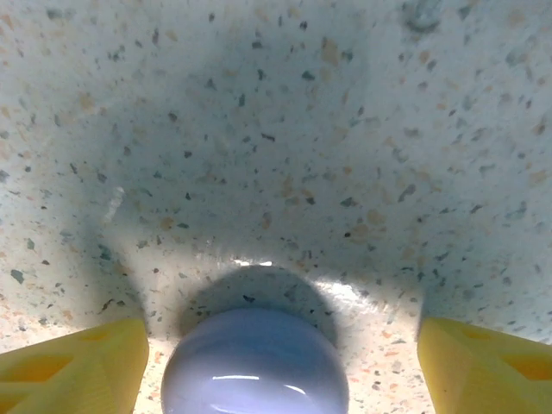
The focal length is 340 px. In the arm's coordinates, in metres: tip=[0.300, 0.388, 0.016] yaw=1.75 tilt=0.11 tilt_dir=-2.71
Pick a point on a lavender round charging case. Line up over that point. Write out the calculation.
Lavender round charging case: pixel (254, 366)
Where the gripper would land: (282, 335)
Offset right in the picture ≈ -0.007 m
Offset up in the picture ≈ 0.002 m
Picture right, in the arm's axes = (cos(yaw), sin(yaw)) = (cos(1.75), sin(1.75)) = (-0.178, 0.984)
Picture up, in the arm's axes = (-sin(yaw), cos(yaw)) = (-0.984, -0.178)
Move = offset right × picture right + offset up × picture up = -0.007 × (-0.178, 0.984) + 0.002 × (-0.984, -0.178) = (-0.001, -0.007) m
Target = tip + move = (0.300, 0.388) + (-0.001, -0.007) = (0.299, 0.381) m
Length of the move = √((-0.001)² + (-0.007)²) = 0.007 m
Already lined up (within 0.02 m)? 0.007 < 0.02, so yes
